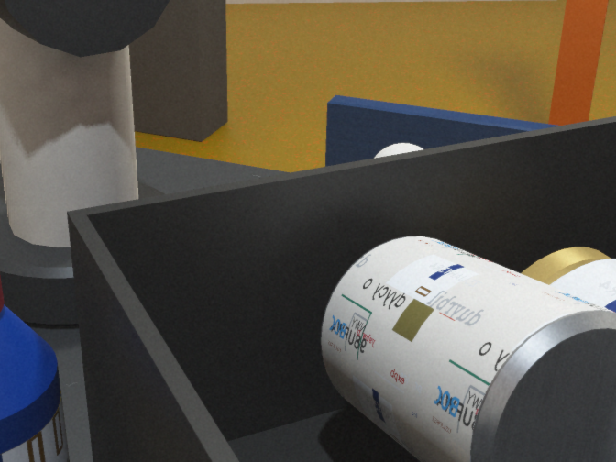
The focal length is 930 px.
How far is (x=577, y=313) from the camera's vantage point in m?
0.272

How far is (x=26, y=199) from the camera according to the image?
47.2cm

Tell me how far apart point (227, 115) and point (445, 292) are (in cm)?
225.0

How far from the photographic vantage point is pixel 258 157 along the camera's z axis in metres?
2.316

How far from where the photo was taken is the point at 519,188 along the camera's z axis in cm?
41.0

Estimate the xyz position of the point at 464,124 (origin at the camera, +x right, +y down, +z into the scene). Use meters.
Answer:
(0.298, -0.203, 1.783)

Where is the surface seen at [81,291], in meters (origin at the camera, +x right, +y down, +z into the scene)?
(-0.080, 0.021, 0.329)

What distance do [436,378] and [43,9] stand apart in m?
0.241

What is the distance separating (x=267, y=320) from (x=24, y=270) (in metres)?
0.151

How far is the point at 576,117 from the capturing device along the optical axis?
7.307 feet

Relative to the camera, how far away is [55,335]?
0.471 meters

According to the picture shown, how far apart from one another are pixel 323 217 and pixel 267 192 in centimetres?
2.9

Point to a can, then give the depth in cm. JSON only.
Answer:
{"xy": [490, 361], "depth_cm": 27.0}

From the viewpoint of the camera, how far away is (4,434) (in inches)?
11.01

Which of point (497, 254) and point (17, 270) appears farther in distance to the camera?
point (17, 270)

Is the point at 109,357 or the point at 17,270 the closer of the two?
the point at 109,357

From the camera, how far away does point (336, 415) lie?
0.414 m

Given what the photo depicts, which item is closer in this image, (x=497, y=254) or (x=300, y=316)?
(x=300, y=316)
